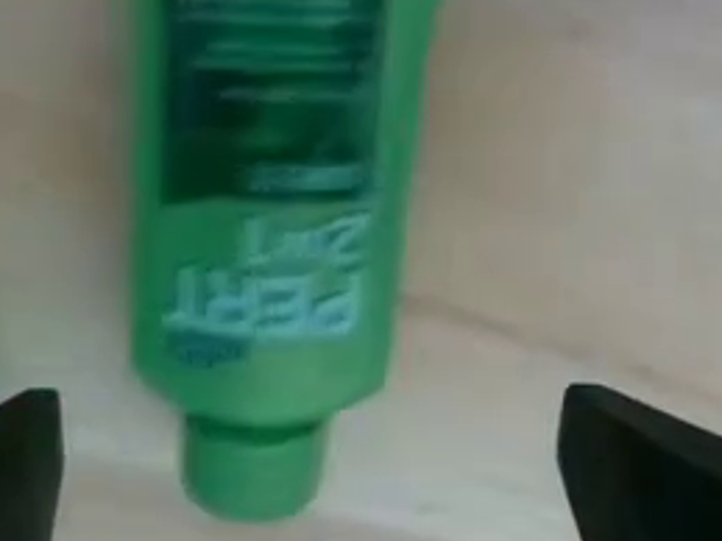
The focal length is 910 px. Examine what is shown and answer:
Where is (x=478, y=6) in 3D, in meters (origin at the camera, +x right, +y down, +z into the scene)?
(0.016, -0.037, 0.130)

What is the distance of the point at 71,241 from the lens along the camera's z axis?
0.450 feet

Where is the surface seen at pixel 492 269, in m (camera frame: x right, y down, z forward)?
(0.020, 0.000, 0.148)

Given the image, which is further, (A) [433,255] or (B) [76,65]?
(A) [433,255]

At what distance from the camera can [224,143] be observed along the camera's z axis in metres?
0.107

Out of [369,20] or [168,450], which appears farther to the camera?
[168,450]

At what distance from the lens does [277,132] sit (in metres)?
0.107

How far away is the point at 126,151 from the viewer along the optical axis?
0.132m

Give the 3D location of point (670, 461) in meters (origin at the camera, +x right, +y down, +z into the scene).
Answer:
(0.031, 0.019, 0.097)

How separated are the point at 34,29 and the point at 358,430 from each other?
84 mm

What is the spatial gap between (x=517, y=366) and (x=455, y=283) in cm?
2.0

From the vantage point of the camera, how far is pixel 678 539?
9.5 centimetres

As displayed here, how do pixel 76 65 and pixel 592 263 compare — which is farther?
pixel 592 263

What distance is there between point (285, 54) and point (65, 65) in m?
0.040

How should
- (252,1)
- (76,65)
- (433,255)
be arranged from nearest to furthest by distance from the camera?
(252,1) < (76,65) < (433,255)

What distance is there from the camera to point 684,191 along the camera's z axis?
0.482ft

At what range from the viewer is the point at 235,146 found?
10.7 cm

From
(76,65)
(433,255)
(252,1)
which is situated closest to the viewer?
(252,1)

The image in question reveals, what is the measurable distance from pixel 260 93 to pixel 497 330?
0.218ft

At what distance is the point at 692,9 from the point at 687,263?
0.131ft

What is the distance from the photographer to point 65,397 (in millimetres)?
149

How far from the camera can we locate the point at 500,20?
132 mm
